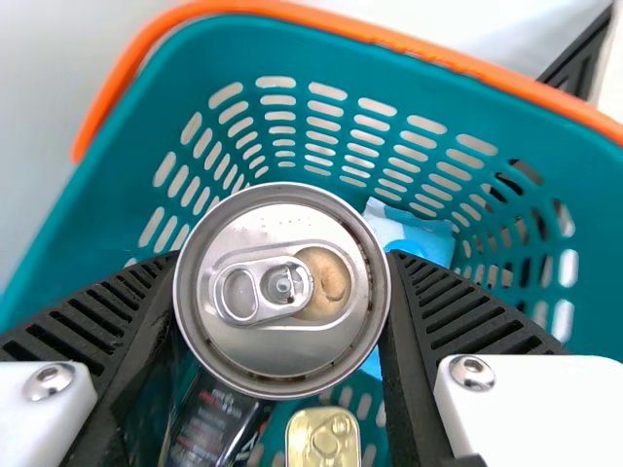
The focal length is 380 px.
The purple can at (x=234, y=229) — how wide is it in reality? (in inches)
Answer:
Roughly 2.3 in.
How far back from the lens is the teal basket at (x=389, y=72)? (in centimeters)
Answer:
Roughly 21.6 cm.
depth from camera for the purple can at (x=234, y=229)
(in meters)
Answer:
About 0.107 m from the camera.
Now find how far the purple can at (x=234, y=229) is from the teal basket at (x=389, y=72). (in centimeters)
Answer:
Approximately 15.5 cm.
